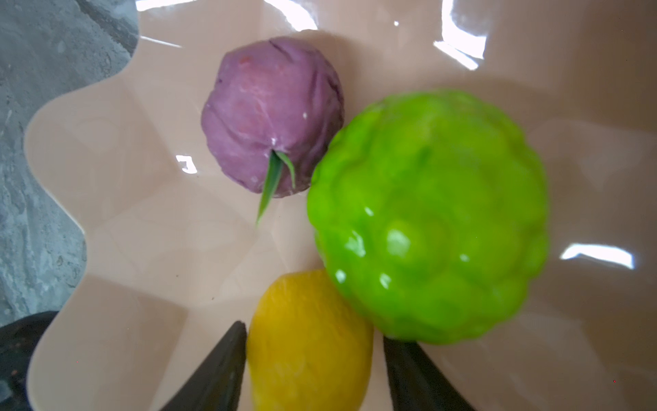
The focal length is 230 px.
I'm aiming for the green fruit located at (427, 196): left or right from here? Right.
How far off are the gripper fingertips from the yellow fruit located at (309, 341)? Approximately 2.3 cm.
Up or down from the gripper's aim in the wrist cam: how far to the green fruit located at (427, 196)? Up 6.7 cm.
